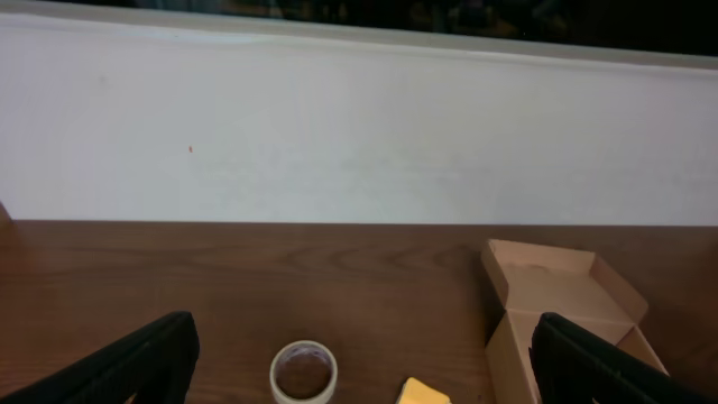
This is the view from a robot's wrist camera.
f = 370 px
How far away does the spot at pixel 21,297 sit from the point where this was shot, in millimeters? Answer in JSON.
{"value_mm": 565}
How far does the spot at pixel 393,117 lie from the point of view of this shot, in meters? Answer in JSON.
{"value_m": 0.641}
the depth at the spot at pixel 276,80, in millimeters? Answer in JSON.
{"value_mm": 581}
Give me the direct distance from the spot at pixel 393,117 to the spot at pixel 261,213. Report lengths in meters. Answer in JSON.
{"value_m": 0.327}
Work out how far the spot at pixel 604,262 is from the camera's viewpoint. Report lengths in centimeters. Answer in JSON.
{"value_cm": 60.3}
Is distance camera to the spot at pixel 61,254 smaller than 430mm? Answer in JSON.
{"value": false}
